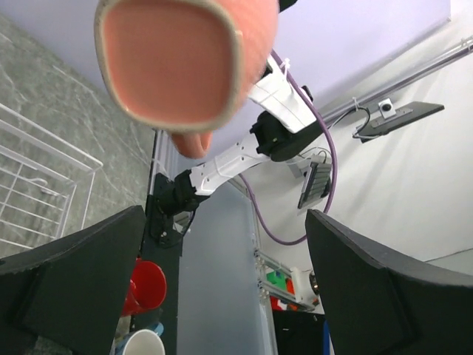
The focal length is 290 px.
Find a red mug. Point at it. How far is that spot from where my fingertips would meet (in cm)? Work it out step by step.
Where the fingertips would meet: pixel (223, 213), depth ≈ 14.9 cm
Red mug: pixel (146, 290), depth ≈ 55.7 cm
Ahead = object depth - fingertip depth = 55.7 - 14.9 = 40.8 cm
Right of the fingertips ≈ -16.6 cm
Down from the fingertips ≈ 19.7 cm
Straight-line distance = sqrt(ahead^2 + right^2 + down^2) = sqrt(40.8^2 + (-16.6)^2 + 19.7^2) = 48.3 cm
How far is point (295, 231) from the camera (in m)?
1.681
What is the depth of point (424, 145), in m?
1.225
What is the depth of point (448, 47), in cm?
81.7
